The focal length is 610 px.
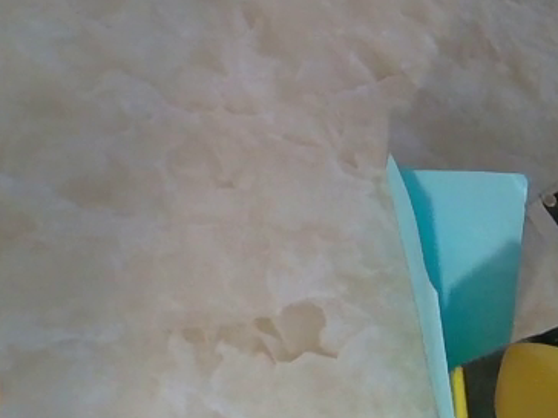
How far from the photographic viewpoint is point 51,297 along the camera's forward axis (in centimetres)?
23.3

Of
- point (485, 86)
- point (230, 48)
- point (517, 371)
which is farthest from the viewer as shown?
point (485, 86)

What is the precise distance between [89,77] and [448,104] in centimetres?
25.6

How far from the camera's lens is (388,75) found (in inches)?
15.78

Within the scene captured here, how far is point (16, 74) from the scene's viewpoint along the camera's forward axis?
0.257 metres

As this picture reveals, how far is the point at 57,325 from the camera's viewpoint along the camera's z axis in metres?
0.231

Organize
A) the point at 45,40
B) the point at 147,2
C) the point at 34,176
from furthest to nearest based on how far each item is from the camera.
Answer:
the point at 147,2 > the point at 45,40 > the point at 34,176

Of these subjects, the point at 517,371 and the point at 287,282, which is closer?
the point at 517,371

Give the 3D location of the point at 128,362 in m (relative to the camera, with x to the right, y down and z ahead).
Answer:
(-0.060, 0.060, 0.241)

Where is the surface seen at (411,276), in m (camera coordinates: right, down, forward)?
(0.071, 0.036, 0.335)

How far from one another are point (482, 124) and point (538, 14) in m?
0.195

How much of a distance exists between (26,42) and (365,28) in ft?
0.755

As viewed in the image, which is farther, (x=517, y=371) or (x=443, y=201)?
(x=443, y=201)

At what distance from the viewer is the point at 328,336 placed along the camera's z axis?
0.978 feet

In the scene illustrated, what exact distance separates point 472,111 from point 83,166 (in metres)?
0.292

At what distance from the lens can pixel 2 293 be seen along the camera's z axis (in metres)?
0.224

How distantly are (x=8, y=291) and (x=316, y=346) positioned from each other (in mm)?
141

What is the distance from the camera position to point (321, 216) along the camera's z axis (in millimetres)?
324

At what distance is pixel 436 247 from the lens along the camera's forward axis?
1.035 ft

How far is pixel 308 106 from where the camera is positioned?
0.349 metres

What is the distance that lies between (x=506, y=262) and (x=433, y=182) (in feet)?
0.174

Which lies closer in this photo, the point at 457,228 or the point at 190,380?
the point at 190,380

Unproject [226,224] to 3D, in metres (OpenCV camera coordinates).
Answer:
(-0.025, 0.007, 0.289)
